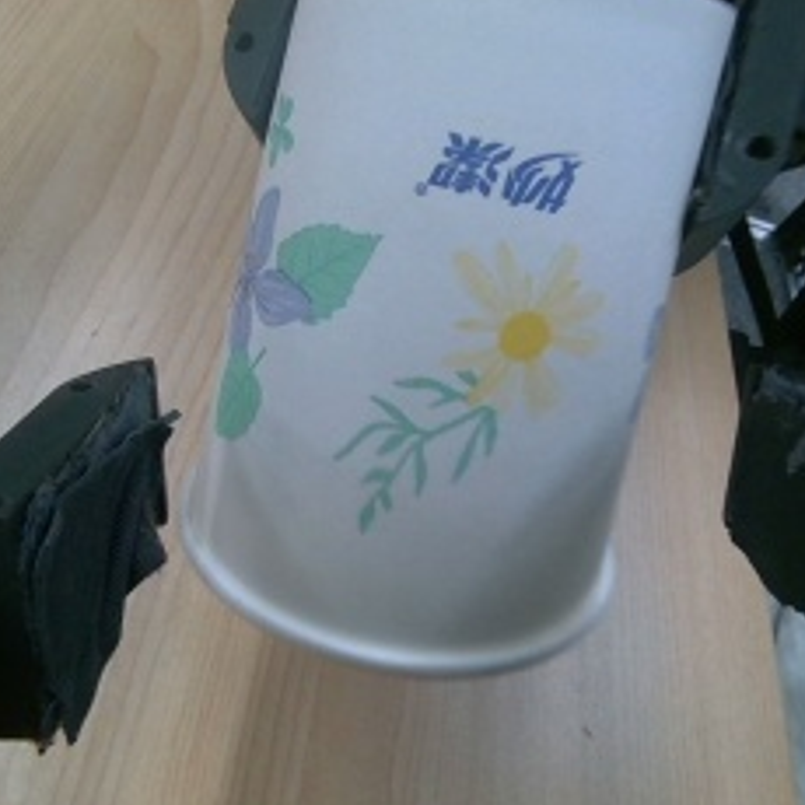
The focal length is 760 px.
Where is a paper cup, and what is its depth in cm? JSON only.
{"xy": [488, 131], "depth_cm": 8.4}
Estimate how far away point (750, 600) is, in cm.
23.8
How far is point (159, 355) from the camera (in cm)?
22.8
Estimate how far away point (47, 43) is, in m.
0.28
